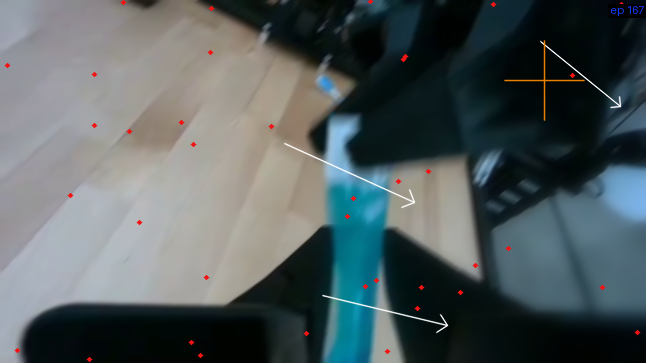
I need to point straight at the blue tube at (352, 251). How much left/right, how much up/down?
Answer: 0.1 cm left, then 0.3 cm down
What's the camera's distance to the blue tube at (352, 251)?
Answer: 11.0 cm
